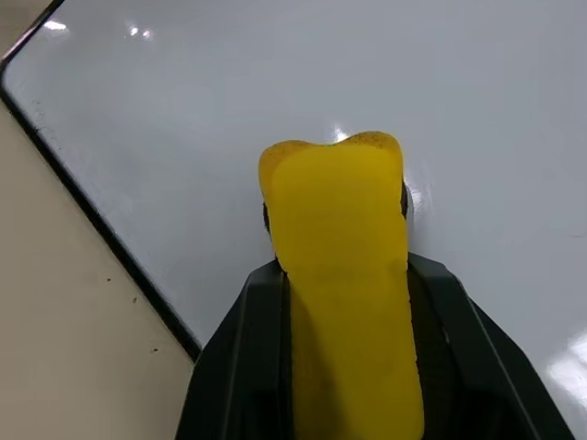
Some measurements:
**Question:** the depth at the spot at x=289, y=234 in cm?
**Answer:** The spot at x=289, y=234 is at a depth of 8.8 centimeters.

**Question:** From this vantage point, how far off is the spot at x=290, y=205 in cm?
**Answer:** The spot at x=290, y=205 has a depth from the camera of 8.9 centimeters.

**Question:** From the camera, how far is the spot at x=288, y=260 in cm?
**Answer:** In camera coordinates, the spot at x=288, y=260 has a depth of 8.7 centimeters.

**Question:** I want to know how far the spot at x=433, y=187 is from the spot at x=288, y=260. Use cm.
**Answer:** The distance of the spot at x=433, y=187 from the spot at x=288, y=260 is about 4.9 centimeters.

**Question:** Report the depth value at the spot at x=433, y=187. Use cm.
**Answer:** Looking through the camera, the spot at x=433, y=187 is about 11.3 centimeters away.

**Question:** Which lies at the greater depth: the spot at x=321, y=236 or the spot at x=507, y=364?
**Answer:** Of the spot at x=321, y=236 and the spot at x=507, y=364, the one with the larger depth is the spot at x=321, y=236.

